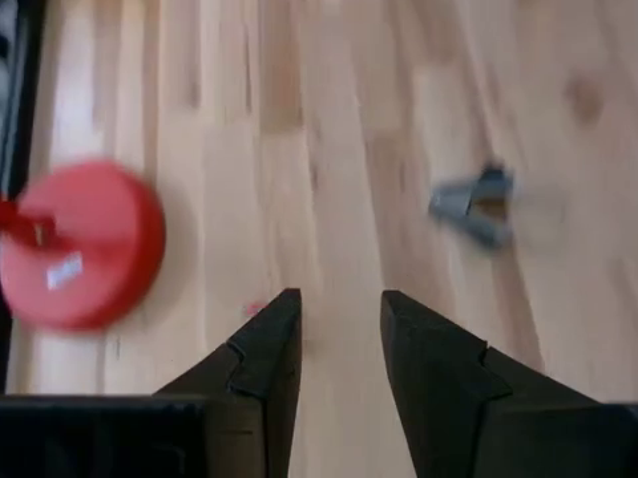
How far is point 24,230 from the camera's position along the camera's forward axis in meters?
0.298

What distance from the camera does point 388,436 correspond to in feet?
0.896

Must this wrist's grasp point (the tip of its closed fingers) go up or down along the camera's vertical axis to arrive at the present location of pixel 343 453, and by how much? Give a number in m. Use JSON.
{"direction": "down", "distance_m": 0.119}

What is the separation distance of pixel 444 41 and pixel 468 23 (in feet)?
0.078

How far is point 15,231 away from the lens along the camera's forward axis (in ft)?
0.965

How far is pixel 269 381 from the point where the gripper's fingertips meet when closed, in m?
0.049

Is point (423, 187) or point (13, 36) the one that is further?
point (13, 36)

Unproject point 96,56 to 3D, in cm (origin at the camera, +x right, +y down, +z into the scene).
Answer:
(-22.5, -18.5, 42.5)

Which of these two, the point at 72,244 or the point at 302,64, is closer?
the point at 72,244

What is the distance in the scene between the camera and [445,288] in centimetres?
29.0

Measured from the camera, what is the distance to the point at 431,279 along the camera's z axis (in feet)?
0.963

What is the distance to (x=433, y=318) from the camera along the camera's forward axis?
3.49 inches

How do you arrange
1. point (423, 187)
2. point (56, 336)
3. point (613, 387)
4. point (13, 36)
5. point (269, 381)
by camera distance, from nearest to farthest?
point (269, 381)
point (613, 387)
point (423, 187)
point (56, 336)
point (13, 36)

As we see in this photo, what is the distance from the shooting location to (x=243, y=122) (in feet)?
1.190

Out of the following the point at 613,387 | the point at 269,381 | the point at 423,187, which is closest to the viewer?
the point at 269,381

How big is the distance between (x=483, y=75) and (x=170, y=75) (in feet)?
0.891

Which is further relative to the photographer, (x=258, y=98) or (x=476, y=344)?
(x=258, y=98)

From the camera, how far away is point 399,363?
0.091 m

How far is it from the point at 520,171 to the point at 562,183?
2.7 cm

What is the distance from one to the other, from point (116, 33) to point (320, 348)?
14.77 inches

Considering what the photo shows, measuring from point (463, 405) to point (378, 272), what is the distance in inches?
9.44

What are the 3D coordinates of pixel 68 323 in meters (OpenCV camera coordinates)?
(-0.191, 0.064, 0.318)

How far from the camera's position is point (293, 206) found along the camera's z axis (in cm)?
33.2

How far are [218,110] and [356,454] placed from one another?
291mm

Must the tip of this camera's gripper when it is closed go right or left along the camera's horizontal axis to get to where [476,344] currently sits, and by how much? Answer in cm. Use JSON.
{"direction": "right", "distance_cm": 2.2}

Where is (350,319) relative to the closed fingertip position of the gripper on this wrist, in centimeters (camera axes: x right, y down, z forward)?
(1.5, 3.5, 18.9)

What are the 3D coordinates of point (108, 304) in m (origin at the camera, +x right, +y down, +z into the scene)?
(-0.159, 0.050, 0.317)
